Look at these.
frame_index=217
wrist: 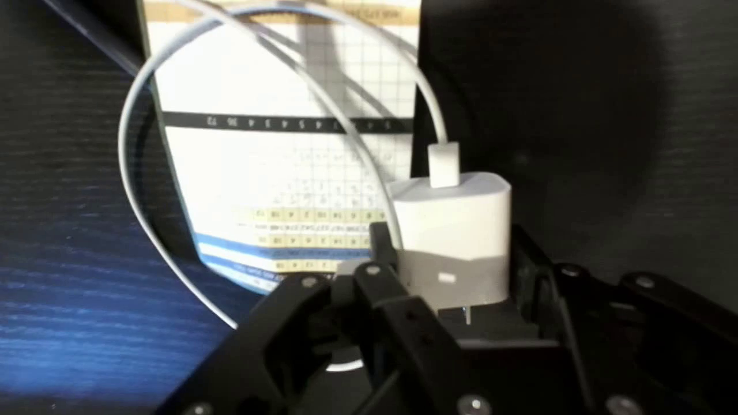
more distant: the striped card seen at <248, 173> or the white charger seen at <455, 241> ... the striped card
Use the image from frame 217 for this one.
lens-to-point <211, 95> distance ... 17.4 centimetres
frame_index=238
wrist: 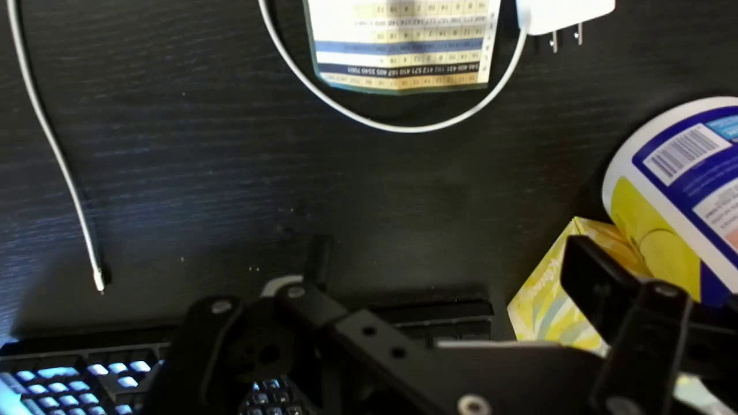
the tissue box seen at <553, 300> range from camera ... 32.5 centimetres
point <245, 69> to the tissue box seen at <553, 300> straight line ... 27.3 centimetres
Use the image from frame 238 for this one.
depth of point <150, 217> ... 30.9 centimetres
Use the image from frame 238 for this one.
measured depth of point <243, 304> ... 11.2 centimetres
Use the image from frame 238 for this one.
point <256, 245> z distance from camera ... 32.8 centimetres
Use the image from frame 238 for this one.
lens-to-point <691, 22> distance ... 23.7 centimetres
